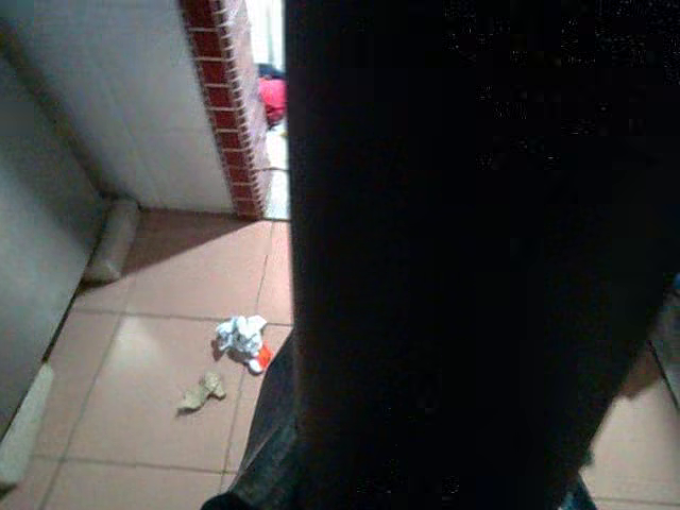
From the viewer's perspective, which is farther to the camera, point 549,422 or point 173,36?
point 173,36

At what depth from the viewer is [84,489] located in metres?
0.72

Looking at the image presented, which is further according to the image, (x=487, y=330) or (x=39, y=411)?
(x=39, y=411)

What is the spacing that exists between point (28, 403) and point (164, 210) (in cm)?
47.7

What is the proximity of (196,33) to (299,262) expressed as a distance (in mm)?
735

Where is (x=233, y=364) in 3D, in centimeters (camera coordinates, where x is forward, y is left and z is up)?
(84.2, 21.0, -22.5)

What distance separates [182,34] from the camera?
0.68 m

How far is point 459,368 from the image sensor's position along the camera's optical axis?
64 millimetres

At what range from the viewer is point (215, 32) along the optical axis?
2.202 feet

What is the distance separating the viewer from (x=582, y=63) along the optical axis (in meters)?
0.05

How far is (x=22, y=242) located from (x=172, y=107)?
342 millimetres

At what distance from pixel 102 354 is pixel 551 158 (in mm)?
959

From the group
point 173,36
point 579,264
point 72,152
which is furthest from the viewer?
point 72,152

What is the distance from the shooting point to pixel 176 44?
69.7 centimetres

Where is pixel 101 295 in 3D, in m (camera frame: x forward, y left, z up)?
(0.912, 0.507, -0.098)

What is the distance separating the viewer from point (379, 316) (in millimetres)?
60

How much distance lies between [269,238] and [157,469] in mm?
506

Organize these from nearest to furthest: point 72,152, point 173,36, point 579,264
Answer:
point 579,264 < point 173,36 < point 72,152

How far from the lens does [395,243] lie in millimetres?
56

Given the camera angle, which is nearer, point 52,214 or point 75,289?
point 52,214

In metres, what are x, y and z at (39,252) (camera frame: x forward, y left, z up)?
(0.750, 0.524, -0.005)

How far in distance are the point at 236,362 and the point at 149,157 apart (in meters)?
0.47

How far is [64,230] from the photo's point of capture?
0.81 meters
